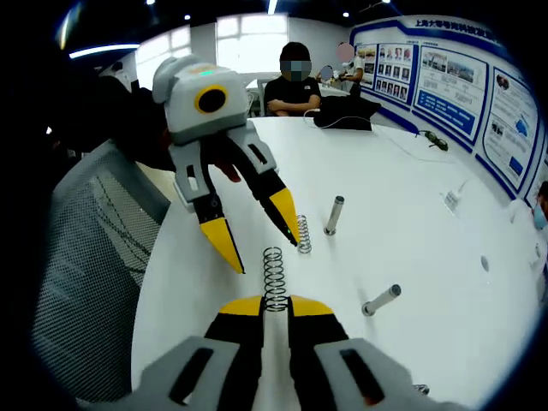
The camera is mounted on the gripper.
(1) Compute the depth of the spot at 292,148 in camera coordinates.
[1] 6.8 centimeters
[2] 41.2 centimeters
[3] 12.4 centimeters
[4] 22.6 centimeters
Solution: [2]
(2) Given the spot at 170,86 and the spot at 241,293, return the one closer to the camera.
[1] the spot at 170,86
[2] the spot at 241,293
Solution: [1]
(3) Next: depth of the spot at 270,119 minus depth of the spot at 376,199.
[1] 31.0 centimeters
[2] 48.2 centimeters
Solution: [1]
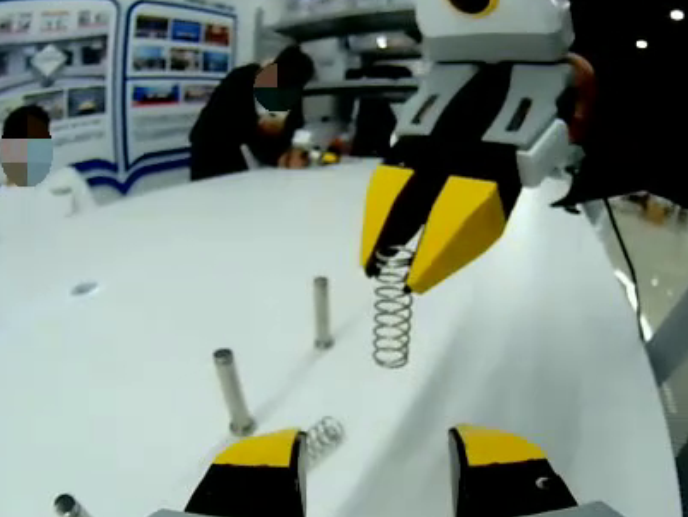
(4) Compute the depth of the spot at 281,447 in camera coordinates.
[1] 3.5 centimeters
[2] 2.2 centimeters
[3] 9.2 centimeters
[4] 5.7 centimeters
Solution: [3]
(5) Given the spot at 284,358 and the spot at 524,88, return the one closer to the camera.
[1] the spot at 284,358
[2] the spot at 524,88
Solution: [2]
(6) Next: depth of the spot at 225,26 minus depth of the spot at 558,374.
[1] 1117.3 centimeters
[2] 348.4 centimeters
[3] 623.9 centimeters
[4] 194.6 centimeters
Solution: [4]
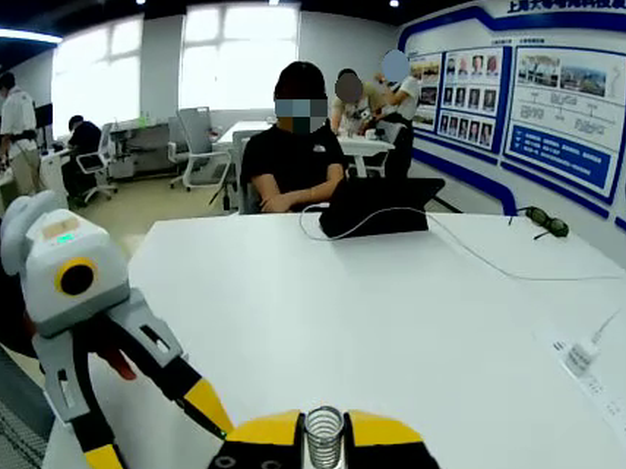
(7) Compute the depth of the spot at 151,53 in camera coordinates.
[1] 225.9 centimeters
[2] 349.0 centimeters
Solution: [2]
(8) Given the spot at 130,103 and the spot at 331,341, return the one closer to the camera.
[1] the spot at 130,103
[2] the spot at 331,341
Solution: [2]
